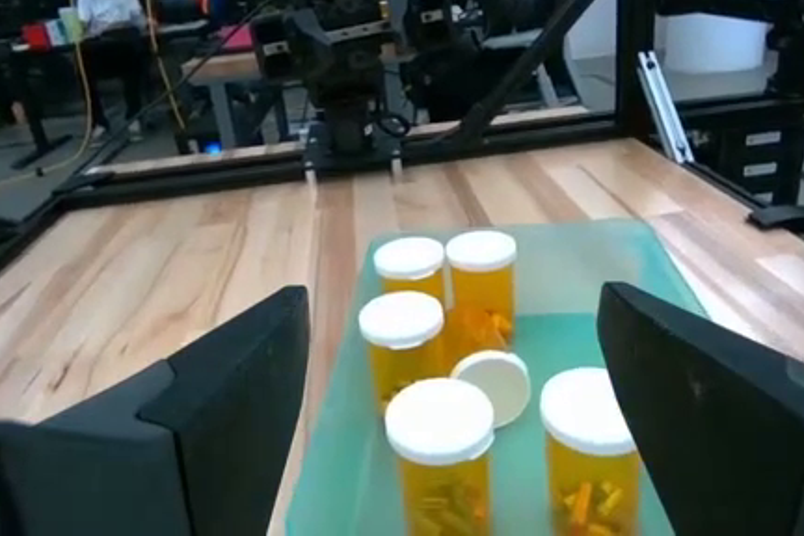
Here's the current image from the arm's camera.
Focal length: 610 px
Determine how far the end effector tips are from the round white cap located at x=481, y=250. (in metres) Roughly is fine.
Answer:
0.29
Estimate the distance between the fingertips and the pill bottle located at x=440, y=417. (in metres) Roughly is fine.
Answer:
0.16
